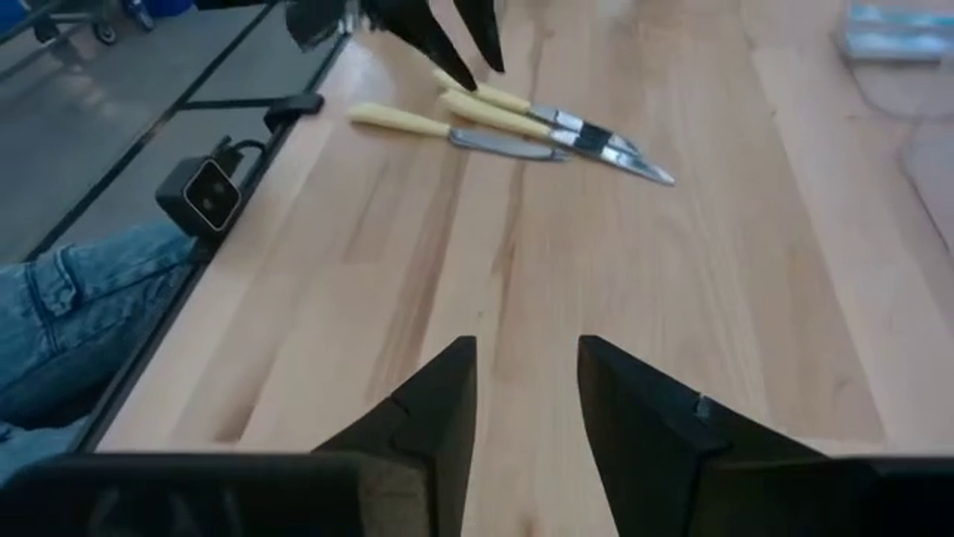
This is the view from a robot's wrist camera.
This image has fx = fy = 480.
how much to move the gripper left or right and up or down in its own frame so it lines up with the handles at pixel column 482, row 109 You'd move 0.009 meters left and 0.039 meters up.
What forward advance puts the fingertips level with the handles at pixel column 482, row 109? Around 0.340 meters forward.
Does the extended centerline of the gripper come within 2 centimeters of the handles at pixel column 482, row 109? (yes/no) No.
